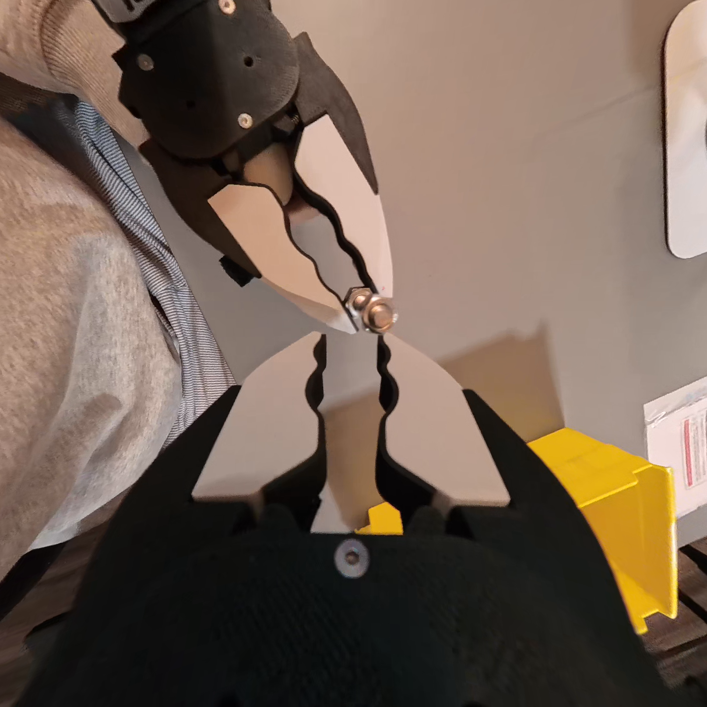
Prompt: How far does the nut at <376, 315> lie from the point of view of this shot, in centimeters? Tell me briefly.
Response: It's about 13.4 centimeters away.

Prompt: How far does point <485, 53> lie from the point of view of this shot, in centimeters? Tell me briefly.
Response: It's about 25.1 centimeters away.

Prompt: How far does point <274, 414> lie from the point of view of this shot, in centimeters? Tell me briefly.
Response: It's about 8.4 centimeters away.

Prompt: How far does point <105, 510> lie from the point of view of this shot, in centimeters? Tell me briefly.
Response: It's about 31.1 centimeters away.

